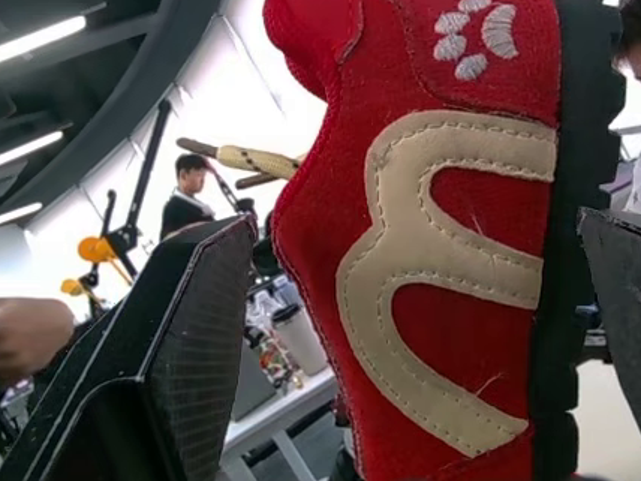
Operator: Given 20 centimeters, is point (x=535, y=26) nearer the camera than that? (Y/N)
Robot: Y
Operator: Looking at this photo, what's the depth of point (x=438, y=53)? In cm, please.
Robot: 12.1 centimeters or so.
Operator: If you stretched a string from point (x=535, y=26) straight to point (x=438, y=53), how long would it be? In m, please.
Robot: The distance is about 0.022 meters.
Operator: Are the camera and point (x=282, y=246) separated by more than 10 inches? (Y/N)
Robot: N
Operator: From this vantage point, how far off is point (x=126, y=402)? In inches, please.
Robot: 2.6 inches.
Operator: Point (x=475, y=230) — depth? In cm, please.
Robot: Roughly 12.1 centimeters from the viewpoint.
